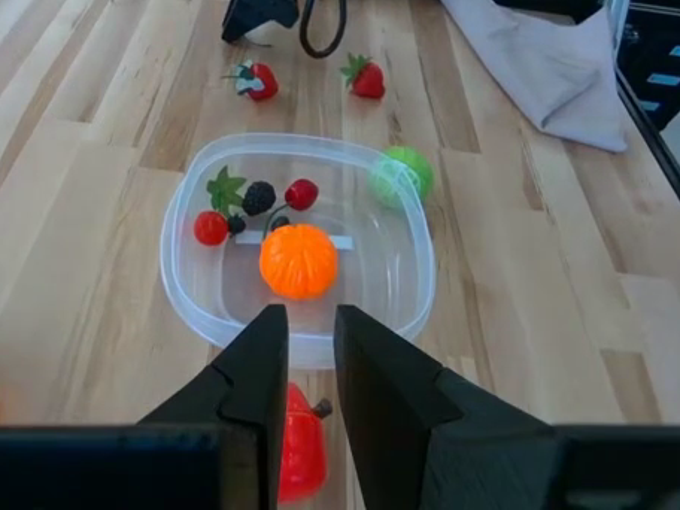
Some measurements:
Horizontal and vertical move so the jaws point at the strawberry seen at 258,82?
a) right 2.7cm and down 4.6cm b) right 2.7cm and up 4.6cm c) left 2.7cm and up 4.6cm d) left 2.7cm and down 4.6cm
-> c
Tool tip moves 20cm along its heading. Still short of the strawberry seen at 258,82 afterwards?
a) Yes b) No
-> a
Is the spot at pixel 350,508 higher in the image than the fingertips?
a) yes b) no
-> b
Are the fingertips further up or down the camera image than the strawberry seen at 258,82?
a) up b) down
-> b
